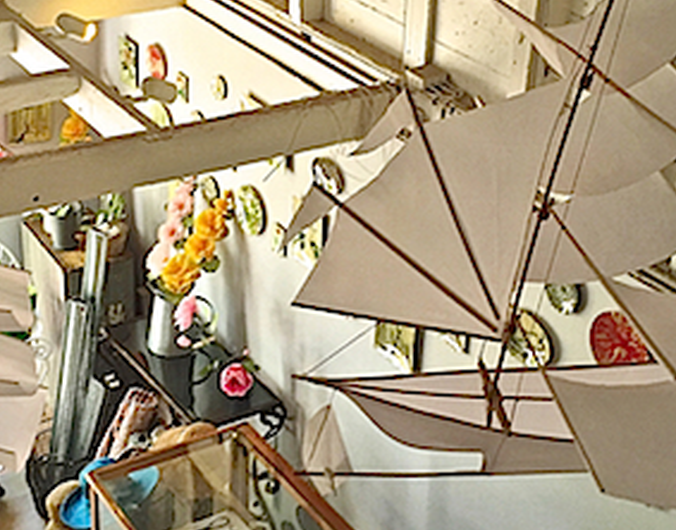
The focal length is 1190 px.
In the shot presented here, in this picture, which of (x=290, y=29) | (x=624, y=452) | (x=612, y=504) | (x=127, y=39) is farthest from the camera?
(x=127, y=39)

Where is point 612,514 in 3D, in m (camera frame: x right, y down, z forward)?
(0.93, 0.85, 4.15)

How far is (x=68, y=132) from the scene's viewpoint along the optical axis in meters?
6.29

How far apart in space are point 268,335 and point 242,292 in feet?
0.94

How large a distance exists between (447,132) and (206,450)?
4.11 meters

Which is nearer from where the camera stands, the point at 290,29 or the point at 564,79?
the point at 564,79

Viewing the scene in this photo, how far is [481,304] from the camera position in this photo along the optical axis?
926 mm

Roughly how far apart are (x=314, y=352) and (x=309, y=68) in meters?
1.32

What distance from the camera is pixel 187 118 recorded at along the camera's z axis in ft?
19.9

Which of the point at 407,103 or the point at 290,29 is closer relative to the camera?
the point at 407,103

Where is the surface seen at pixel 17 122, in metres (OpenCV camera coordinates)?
(-1.87, -0.83, 6.89)

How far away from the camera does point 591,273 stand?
104 cm

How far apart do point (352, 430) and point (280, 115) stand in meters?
1.95

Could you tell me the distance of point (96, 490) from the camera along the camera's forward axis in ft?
15.8

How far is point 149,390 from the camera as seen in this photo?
6.01m

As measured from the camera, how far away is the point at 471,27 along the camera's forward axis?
167 inches

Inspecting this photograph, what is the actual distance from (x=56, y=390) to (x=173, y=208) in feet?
4.34

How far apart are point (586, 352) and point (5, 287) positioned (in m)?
2.21

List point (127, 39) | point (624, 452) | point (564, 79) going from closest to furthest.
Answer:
point (624, 452) < point (564, 79) < point (127, 39)

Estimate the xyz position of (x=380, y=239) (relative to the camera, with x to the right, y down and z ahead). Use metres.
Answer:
(0.03, -0.02, 0.97)

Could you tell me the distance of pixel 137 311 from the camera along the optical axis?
6567mm

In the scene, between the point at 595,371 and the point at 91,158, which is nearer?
the point at 595,371

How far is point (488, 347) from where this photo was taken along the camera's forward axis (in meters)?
4.58
